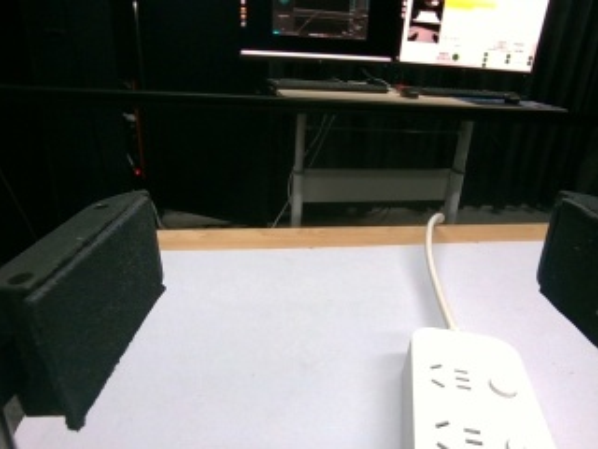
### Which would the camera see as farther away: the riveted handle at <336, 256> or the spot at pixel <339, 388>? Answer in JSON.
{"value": null}

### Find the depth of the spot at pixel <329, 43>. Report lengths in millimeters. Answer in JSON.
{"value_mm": 1623}

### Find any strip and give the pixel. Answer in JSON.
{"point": [473, 393]}

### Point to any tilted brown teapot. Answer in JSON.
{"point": null}

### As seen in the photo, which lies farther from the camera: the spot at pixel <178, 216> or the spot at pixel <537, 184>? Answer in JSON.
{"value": "spot at pixel <537, 184>"}

